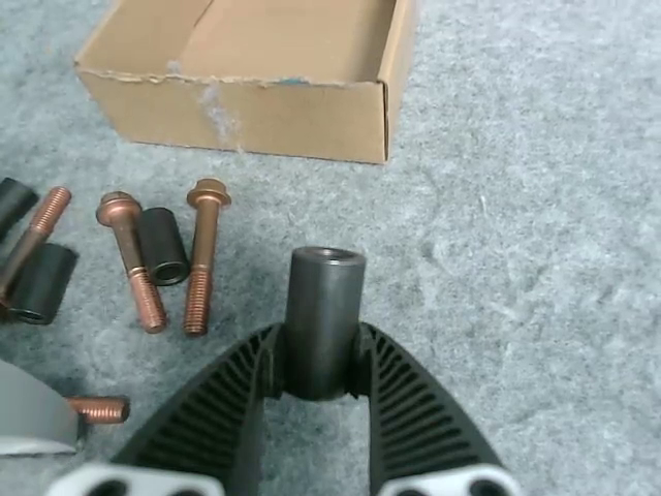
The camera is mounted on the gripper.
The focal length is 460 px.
> Measure how far the box at (257, 115) and the loose sleeve at (163, 244) are from each other.
(A) 34 millimetres (B) 73 millimetres
(B) 73 millimetres
> Distance from camera to the surface at (238, 323): does it exceed 300 millimetres?
(A) No (B) Yes
(A) No
> Next, the distance between the surface at (118, 359) and the black sleeve at (323, 310).
(A) 74 millimetres (B) 125 millimetres (C) 214 millimetres
(B) 125 millimetres
